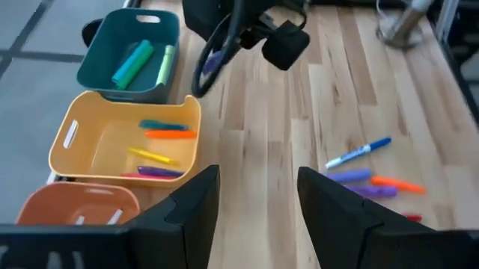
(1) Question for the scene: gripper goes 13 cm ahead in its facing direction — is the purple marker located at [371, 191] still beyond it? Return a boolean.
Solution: True
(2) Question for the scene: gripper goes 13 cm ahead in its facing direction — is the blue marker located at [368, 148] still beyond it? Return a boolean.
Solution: True
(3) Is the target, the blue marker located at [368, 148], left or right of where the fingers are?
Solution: Right
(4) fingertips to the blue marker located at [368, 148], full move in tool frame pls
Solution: Right by 21.4 cm, down by 10.9 cm, forward by 29.8 cm
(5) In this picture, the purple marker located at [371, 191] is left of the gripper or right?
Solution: Right
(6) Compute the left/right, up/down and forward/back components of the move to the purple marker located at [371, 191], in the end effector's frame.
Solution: Right by 19.8 cm, down by 15.9 cm, forward by 23.7 cm
